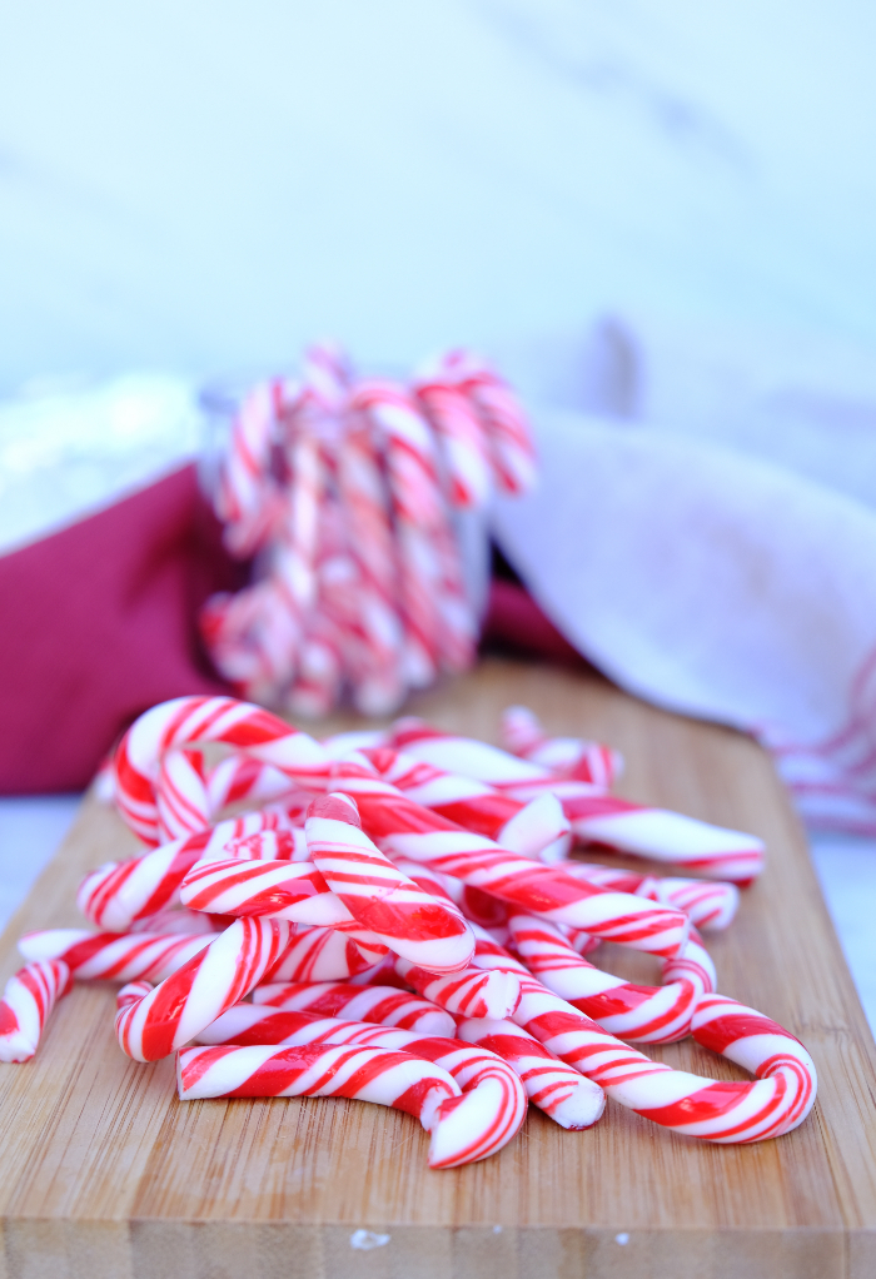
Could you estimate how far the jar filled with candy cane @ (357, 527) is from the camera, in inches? 13.2 inches
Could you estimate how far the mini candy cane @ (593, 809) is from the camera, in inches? 11.5 inches
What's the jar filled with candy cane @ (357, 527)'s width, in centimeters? 7.3 centimeters
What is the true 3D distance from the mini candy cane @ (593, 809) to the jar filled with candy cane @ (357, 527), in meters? 0.076 meters
